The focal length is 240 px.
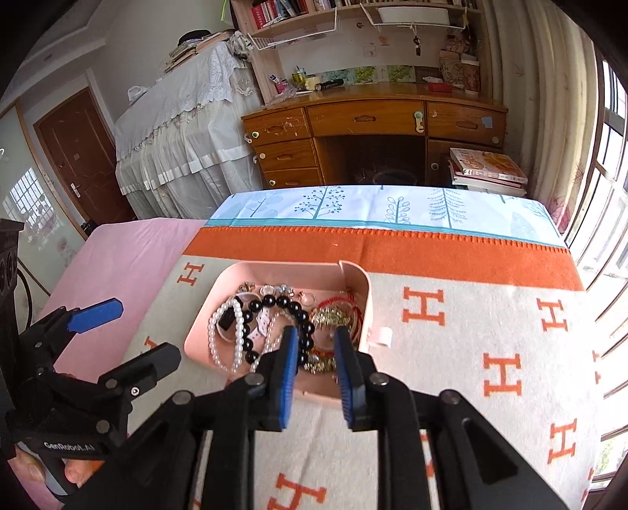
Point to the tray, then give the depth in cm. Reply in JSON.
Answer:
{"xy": [274, 270], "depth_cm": 27.0}

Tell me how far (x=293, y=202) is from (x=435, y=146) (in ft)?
2.420

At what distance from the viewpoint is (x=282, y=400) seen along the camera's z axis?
70mm

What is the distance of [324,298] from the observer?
270 millimetres

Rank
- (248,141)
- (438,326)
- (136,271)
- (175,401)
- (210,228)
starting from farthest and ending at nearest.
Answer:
(248,141) → (136,271) → (210,228) → (438,326) → (175,401)

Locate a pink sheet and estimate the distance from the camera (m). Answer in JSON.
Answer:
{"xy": [117, 254], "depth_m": 0.785}

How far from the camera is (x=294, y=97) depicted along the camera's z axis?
3.387 feet

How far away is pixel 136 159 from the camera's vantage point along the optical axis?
1301mm

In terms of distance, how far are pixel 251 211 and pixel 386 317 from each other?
12.71 inches

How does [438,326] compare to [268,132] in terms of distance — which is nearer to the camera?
[438,326]

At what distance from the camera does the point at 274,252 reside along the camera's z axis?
342 millimetres

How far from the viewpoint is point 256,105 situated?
1113mm

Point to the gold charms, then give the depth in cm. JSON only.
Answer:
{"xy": [331, 317], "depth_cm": 24.3}

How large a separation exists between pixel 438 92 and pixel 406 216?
0.823 meters

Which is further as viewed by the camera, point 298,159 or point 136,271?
point 298,159

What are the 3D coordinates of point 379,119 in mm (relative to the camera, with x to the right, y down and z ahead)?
(258, -599, 793)

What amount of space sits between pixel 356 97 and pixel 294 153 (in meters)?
0.422

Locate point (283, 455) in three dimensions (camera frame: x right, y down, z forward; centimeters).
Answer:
(-2.9, 16.7, 16.8)

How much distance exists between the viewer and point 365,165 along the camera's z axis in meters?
1.261

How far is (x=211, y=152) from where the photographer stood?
107.2 cm
